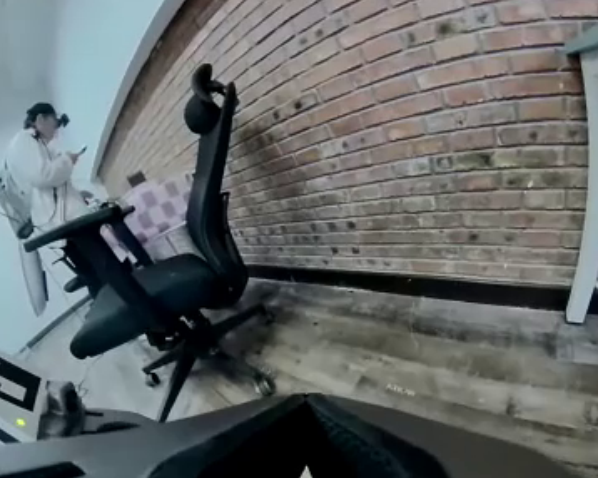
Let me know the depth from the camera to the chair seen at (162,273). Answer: 87 cm
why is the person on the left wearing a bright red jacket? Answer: it's not red, their top is whitish.
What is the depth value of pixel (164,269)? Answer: 90 cm
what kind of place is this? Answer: it's an indoor room with a brick wall and a wood-look floor.
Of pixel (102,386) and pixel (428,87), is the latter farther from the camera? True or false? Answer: false
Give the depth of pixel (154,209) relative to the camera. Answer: 121 cm
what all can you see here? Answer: there's a black office chair, a person in a cap and light top, a checkered cloth, and part of the gripper at the bottom.
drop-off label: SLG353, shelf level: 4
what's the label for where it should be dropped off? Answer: the drop-off label is SLG353.
